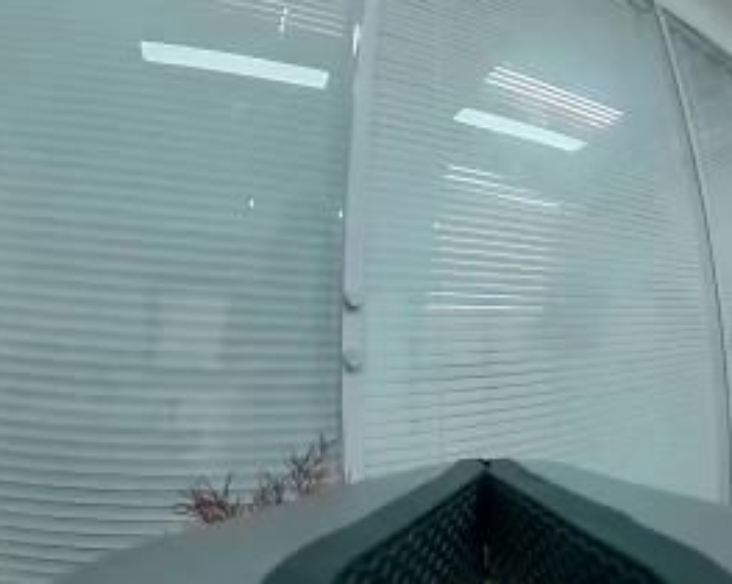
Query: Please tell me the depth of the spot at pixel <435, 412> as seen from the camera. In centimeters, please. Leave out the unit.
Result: 70.8
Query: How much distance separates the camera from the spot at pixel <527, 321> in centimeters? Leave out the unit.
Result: 78.2
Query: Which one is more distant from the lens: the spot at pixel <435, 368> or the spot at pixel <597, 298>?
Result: spot at pixel <597, 298>
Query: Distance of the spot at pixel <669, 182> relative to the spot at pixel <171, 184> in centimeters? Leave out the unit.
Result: 123.1
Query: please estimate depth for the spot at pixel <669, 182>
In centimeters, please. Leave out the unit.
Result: 98.0
